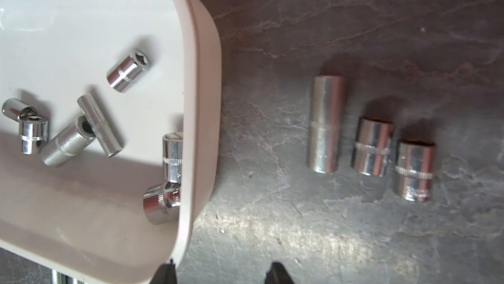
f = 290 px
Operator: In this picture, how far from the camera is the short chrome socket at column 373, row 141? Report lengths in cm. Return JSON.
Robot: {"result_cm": 14.4}
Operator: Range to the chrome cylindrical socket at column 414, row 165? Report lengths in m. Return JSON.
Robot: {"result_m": 0.138}
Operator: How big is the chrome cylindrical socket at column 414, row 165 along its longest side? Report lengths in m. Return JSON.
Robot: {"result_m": 0.027}
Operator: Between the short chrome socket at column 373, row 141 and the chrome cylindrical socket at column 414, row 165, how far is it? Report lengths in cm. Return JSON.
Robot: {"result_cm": 2.0}
